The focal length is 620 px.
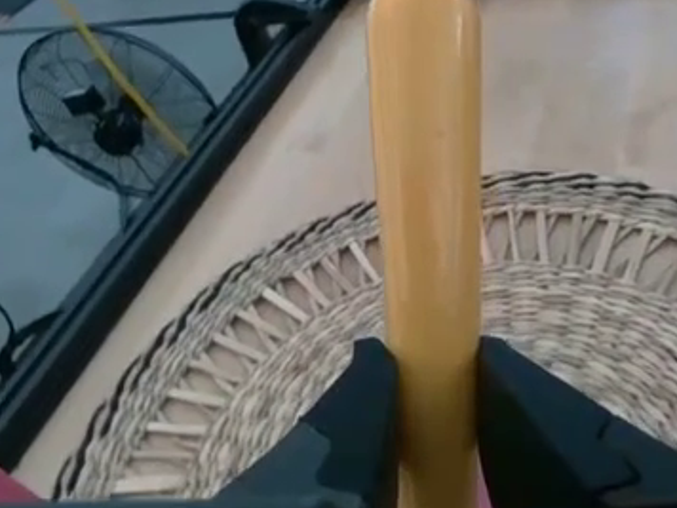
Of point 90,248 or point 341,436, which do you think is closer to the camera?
point 341,436

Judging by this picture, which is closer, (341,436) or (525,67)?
(341,436)

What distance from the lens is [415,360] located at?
9.5cm

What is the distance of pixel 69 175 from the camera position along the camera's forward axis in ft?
7.322

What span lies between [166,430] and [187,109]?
1.363m

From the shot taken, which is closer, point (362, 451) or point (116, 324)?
point (362, 451)

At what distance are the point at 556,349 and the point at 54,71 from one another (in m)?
1.614

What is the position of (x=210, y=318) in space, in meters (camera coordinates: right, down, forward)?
(-0.067, 0.034, 0.330)

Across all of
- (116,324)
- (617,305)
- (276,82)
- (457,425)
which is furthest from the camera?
(276,82)

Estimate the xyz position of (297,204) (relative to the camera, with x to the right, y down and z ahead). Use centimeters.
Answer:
(-2.5, -3.0, 38.2)

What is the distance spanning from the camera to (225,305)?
0.334 m

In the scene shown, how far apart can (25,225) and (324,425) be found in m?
2.271

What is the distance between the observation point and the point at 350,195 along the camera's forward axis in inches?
14.76

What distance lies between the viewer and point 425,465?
9.8 centimetres

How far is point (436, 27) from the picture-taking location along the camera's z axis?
8.6 centimetres

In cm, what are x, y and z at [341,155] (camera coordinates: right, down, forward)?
(0.2, -6.5, 40.6)

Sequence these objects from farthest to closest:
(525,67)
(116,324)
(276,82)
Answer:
(276,82) > (525,67) > (116,324)

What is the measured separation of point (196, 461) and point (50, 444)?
0.084 m

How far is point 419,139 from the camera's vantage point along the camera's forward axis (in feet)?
0.291

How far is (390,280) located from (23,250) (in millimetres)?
2150

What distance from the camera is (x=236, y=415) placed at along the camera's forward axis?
0.933ft

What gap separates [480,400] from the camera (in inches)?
3.75

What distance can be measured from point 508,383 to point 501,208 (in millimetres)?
252
